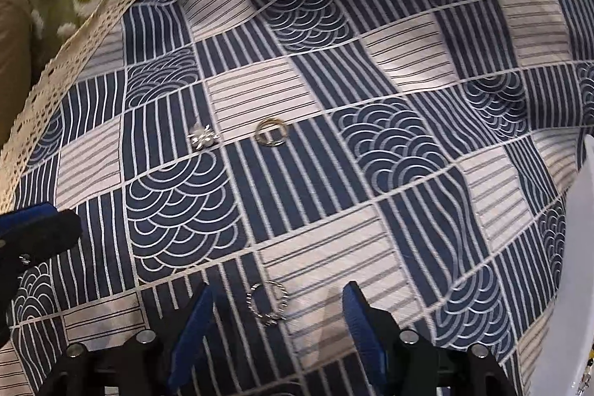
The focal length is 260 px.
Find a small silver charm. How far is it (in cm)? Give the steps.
Position in the image: (203, 138)
Edge pixels: (189, 140), (214, 131)
Span in pixels = √((214 − 189)² + (140 − 131)²) = 27 px
True span ≈ 1.7 cm
Depth = focal length × true span ÷ span in pixels = 260 × 1.7 ÷ 27 = 16.4 cm
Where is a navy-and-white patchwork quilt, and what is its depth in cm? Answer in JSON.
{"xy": [440, 78], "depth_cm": 18.0}
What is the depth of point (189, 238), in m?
0.145
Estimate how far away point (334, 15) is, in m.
0.182
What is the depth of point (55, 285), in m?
0.135
